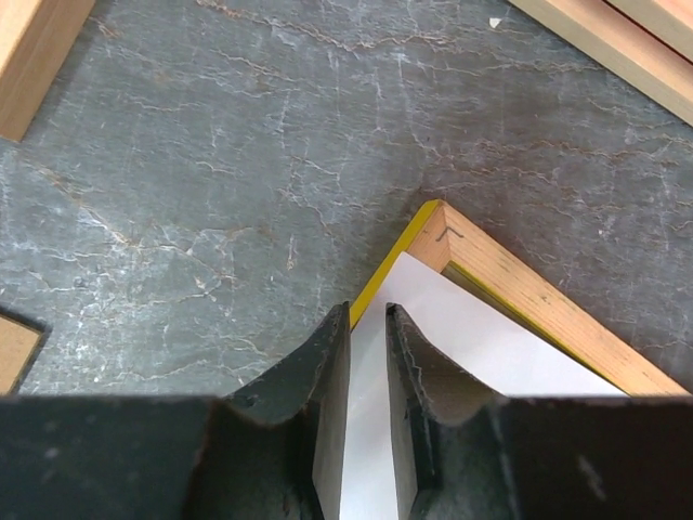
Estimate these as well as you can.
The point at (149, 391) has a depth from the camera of 0.167 m.
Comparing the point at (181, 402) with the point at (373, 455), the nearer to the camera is the point at (181, 402).
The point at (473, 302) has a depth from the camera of 0.155 m.
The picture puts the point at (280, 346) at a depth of 0.173 m.
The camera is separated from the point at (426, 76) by 0.176 m.
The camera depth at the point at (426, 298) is 0.157 m.
